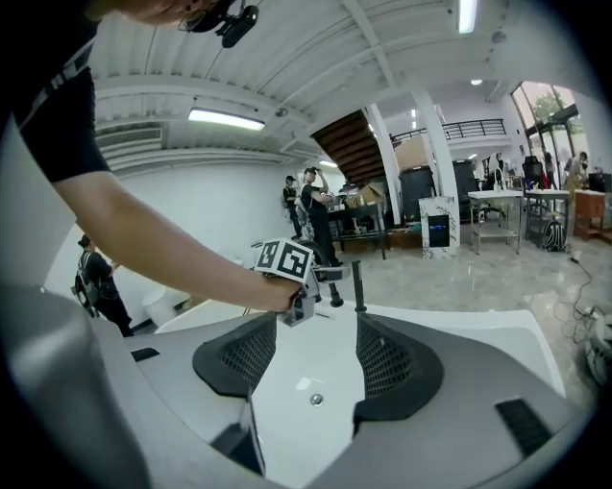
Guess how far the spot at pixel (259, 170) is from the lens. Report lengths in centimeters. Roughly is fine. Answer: Looks like 343 centimeters.
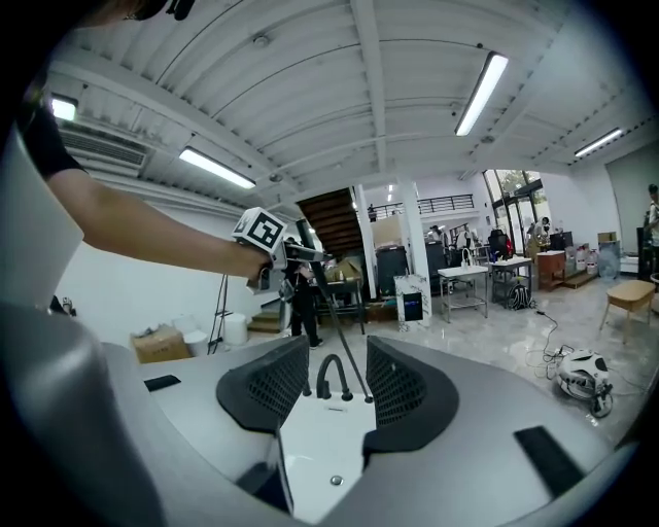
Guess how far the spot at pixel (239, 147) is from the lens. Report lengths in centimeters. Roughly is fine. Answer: Looks like 146 centimeters.
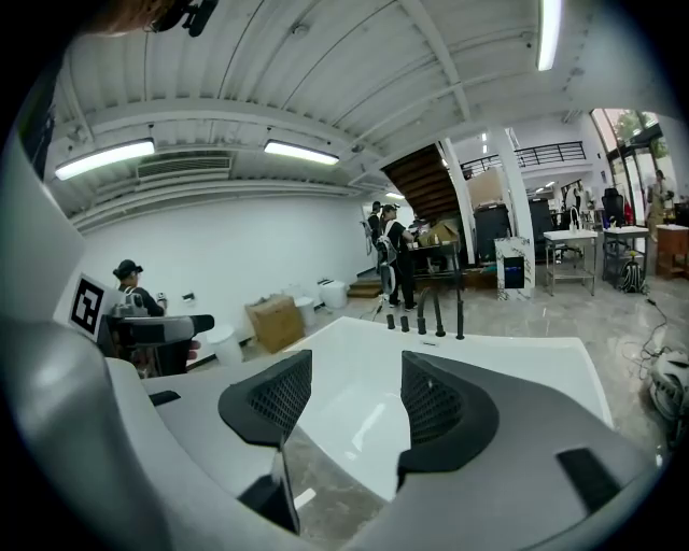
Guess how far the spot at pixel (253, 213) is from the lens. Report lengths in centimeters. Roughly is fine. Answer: Looks like 263 centimeters.
